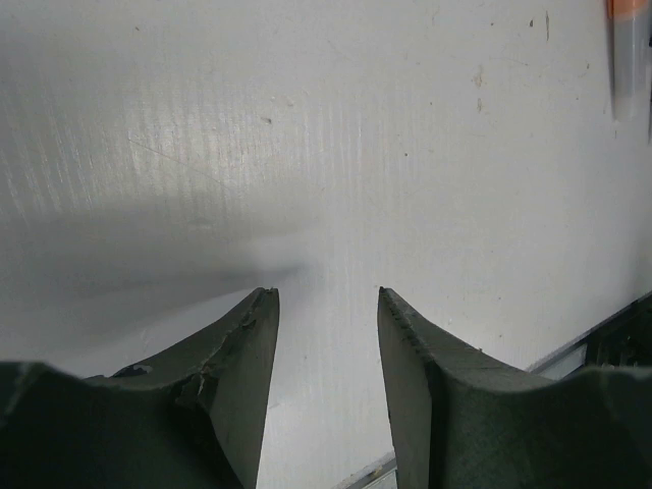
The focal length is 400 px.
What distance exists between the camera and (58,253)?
0.12 metres

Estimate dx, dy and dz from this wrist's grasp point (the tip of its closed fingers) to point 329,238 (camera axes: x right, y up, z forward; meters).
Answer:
(0.001, 0.022, 0.024)

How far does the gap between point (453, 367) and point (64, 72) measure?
4.97 inches

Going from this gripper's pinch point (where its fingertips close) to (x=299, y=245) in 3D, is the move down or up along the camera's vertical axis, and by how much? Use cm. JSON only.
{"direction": "up", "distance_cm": 1.9}

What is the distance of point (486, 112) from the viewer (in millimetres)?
214

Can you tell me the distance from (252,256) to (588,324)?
1.082ft

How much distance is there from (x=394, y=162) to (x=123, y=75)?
11.4 centimetres

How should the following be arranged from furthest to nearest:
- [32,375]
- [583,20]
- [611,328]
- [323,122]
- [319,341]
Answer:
1. [611,328]
2. [583,20]
3. [319,341]
4. [323,122]
5. [32,375]

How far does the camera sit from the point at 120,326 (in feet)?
0.43

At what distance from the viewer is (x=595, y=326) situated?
0.36m

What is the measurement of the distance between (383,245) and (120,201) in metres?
0.11

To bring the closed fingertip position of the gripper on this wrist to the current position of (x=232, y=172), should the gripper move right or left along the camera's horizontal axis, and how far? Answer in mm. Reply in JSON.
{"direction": "left", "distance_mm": 34}

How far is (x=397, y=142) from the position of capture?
183mm

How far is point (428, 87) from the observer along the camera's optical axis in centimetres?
18.7

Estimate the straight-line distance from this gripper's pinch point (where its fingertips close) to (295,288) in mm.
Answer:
23

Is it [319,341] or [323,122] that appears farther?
[319,341]

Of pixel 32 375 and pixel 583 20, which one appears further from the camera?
pixel 583 20

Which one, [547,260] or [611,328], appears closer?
[547,260]

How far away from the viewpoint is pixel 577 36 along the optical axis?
0.810 feet

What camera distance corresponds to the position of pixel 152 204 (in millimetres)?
130

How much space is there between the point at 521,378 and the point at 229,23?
134 mm

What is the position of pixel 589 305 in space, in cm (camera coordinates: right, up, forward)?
(22.6, -4.9, 34.0)

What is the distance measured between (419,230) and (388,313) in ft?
0.29

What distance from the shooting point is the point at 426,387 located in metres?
0.07

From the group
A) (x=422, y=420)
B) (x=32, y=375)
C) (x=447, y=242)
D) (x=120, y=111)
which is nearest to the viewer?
(x=32, y=375)

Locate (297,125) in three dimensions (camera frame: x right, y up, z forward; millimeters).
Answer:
(-11, 47, 154)

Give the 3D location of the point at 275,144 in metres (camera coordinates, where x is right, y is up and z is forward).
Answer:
(-0.019, 0.039, 0.150)
